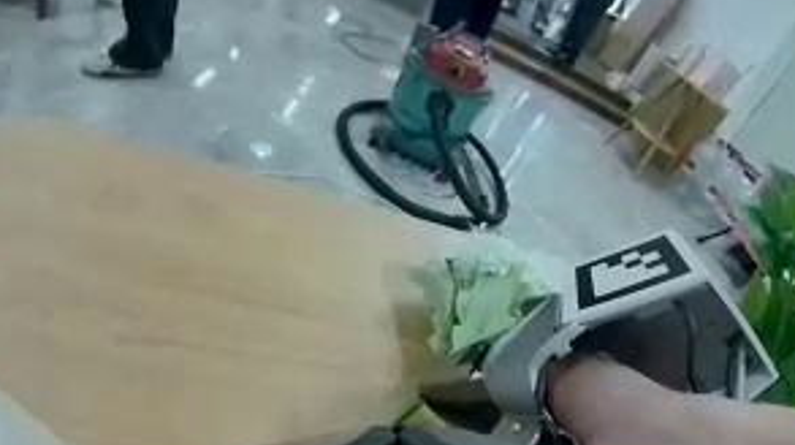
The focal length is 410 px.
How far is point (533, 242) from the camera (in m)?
1.432
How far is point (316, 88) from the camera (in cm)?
162.5
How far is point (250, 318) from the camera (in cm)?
30.0
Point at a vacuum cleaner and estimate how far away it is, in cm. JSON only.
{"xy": [440, 93], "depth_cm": 128.5}
